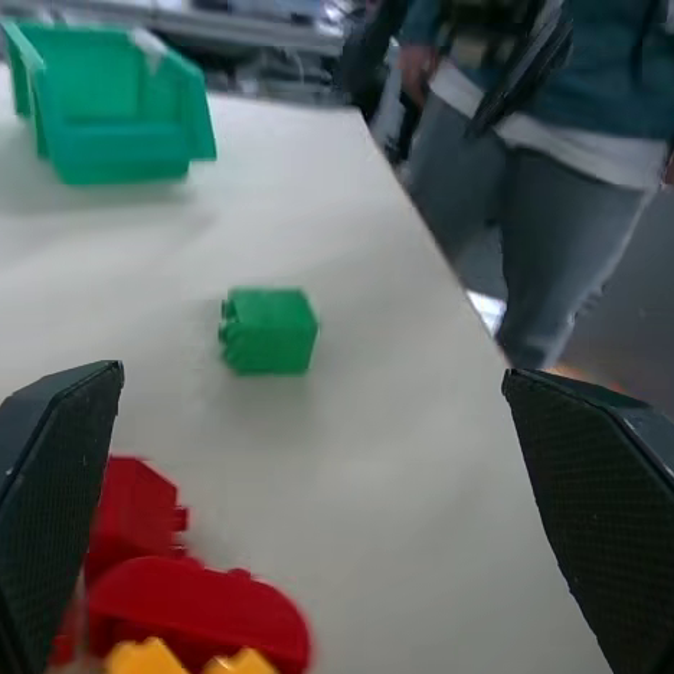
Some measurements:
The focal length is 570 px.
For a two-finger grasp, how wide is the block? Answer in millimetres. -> 48 millimetres
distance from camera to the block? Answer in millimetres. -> 262 millimetres
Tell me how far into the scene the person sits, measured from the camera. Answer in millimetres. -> 812 millimetres
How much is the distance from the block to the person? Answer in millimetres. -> 739 millimetres
